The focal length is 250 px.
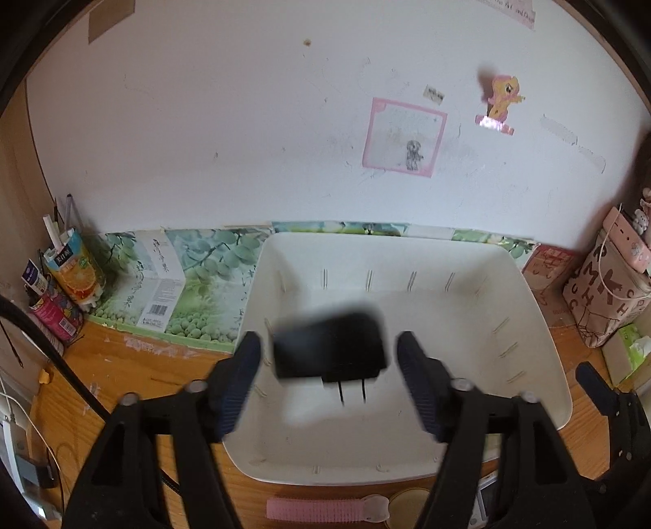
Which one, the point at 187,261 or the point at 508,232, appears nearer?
the point at 508,232

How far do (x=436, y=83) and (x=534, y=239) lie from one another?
0.26 meters

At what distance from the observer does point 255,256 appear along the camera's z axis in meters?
0.31

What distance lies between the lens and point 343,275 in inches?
12.49

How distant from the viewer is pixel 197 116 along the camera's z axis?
0.18 metres

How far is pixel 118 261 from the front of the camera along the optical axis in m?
0.32

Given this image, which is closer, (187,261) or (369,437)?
(369,437)

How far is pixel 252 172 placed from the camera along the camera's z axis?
0.755 ft

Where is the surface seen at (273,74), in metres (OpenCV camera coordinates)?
(-0.046, -0.169, 0.161)

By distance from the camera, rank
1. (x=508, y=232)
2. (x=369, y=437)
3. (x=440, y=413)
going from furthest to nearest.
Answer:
1. (x=508, y=232)
2. (x=369, y=437)
3. (x=440, y=413)

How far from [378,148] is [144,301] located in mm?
382

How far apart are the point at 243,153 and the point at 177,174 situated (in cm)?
8.6

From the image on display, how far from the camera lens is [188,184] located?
23.6 centimetres

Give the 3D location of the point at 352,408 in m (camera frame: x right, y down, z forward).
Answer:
(0.027, 0.139, 0.228)

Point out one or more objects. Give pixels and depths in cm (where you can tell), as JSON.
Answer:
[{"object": "black plug adapter", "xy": [330, 346]}, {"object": "white plastic basket", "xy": [537, 334], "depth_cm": 19.8}, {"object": "pink strap", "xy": [322, 511]}]

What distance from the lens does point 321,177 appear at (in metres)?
0.23

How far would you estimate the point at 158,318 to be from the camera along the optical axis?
294 mm

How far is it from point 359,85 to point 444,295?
28.8 cm
